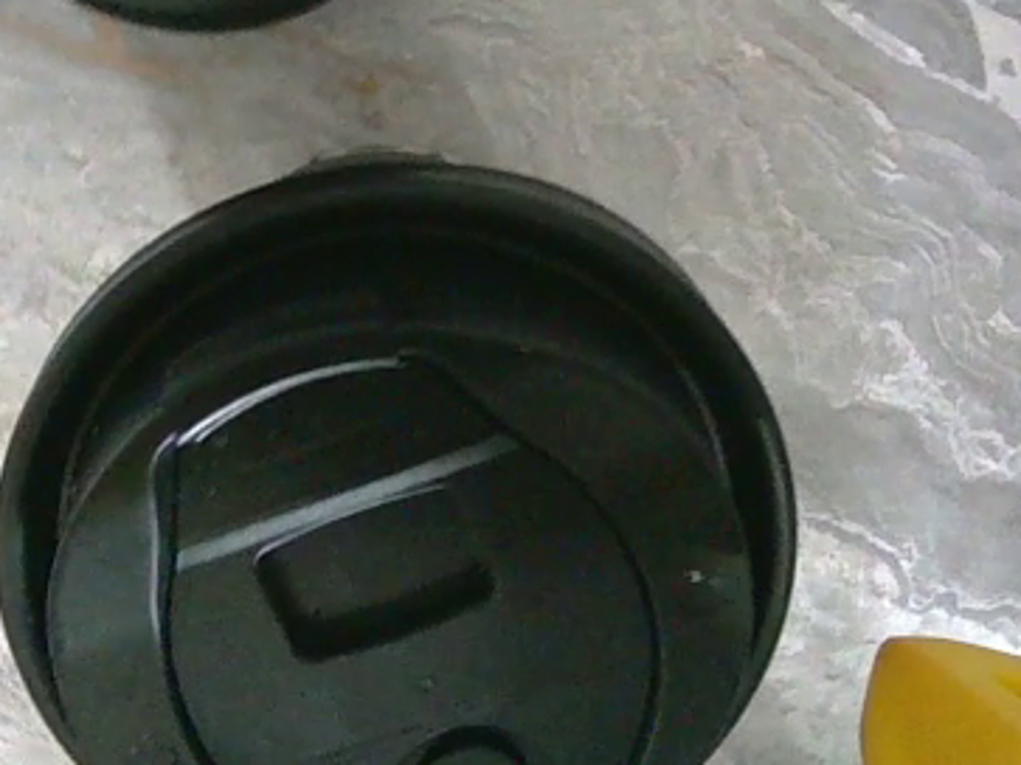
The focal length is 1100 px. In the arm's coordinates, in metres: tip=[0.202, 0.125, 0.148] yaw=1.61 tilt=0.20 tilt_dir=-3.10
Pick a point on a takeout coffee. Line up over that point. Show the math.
Takeout coffee: at (395, 538)
Where the gripper would land: (393, 582)
Error right in the image ≈ 0.000 m
Error up in the image ≈ 0.005 m
Image right, in the arm's axes = (cos(yaw), sin(yaw)) = (cos(1.61), sin(1.61)) = (-0.039, 0.999)
Image up, in the arm's axes = (-sin(yaw), cos(yaw)) = (-0.999, -0.039)
Move = error right * image right + error up * image up = 0.000 * (-0.039, 0.999) + 0.005 * (-0.999, -0.039) = (-0.005, 0.000) m
Target = tip + move = (0.202, 0.125) + (-0.005, 0.000) = (0.197, 0.125) m
Length of the move = sqrt((-0.005)^2 + 0.000^2) = 0.005 m
Lined up before moving (within 0.02 m)? 0.005 < 0.02, so yes
